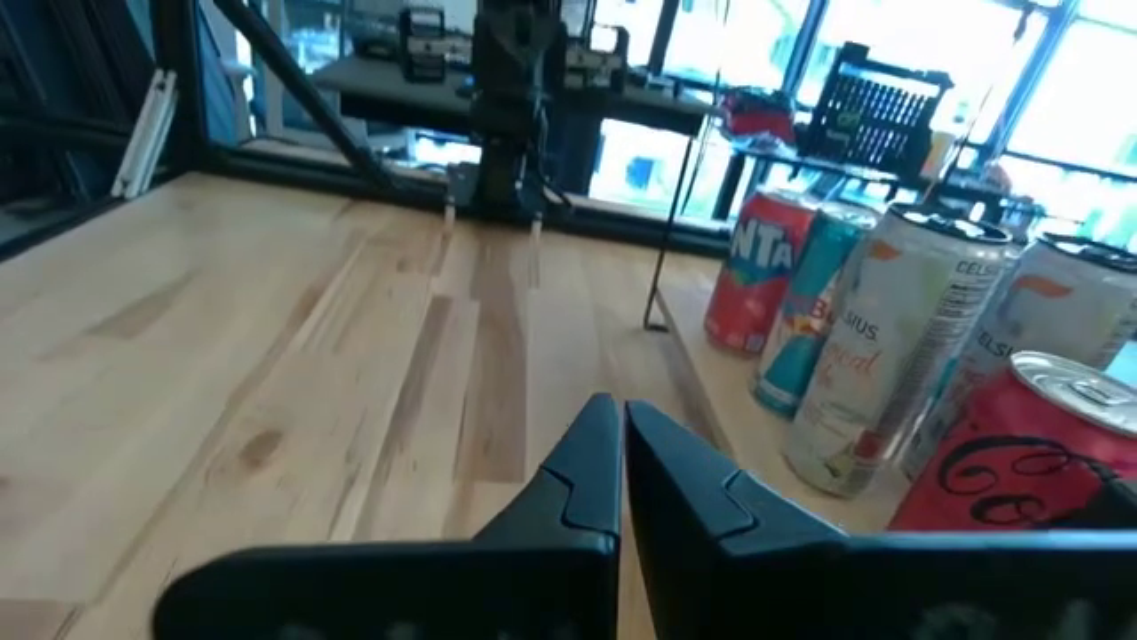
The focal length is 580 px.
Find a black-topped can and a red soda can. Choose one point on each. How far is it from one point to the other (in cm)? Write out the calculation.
Black-topped can: at (926, 265), depth ≈ 26.0 cm
Red soda can: at (775, 216), depth ≈ 40.1 cm
Offset in the image plane ≈ 5.3 cm
Depth offset = 40.1 - 26.0 = 14.1 cm
Straight-line distance = sqrt(offset in the image plane^2 + depth offset^2) = sqrt(5.3^2 + 14.1^2) = 15.1 cm
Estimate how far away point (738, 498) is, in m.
0.067
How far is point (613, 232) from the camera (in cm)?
76.1
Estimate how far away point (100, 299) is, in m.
0.420
